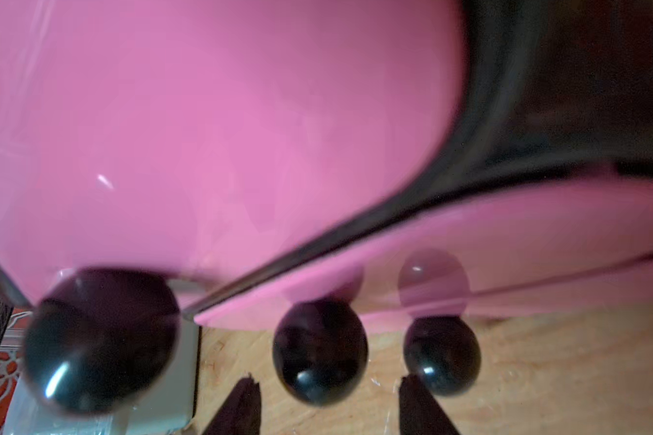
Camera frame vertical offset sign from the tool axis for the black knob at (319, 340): up
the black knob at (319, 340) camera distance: 0.09 m
